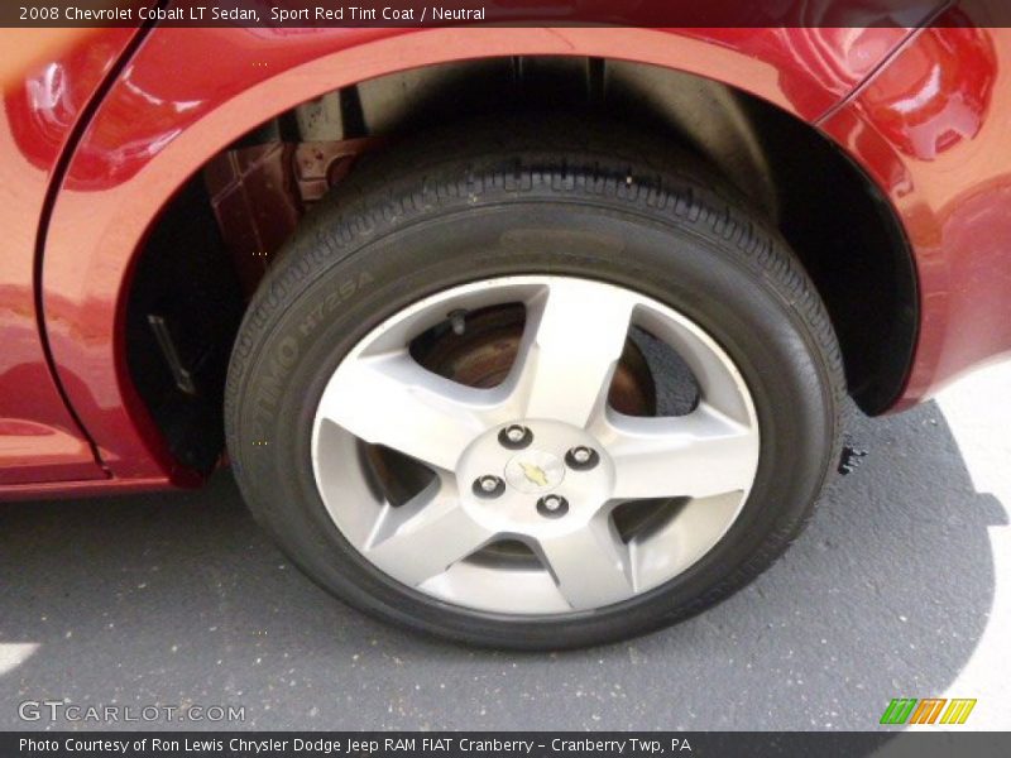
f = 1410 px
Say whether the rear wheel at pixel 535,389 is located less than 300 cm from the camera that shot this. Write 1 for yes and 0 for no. 1
